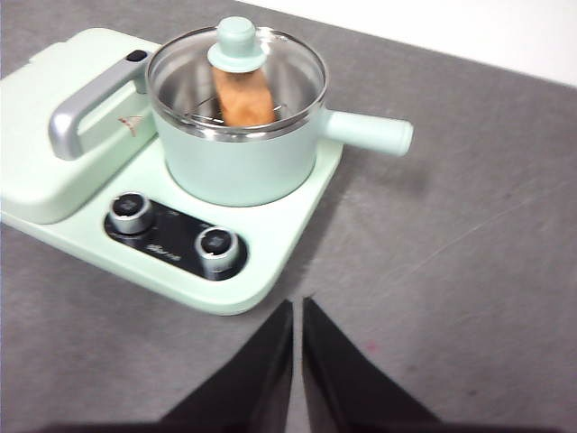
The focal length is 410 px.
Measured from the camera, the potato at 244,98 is 35.1 centimetres away.
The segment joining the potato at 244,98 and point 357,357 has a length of 30.0 centimetres.
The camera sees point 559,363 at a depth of 35.9 centimetres.
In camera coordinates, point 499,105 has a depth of 59.1 centimetres.
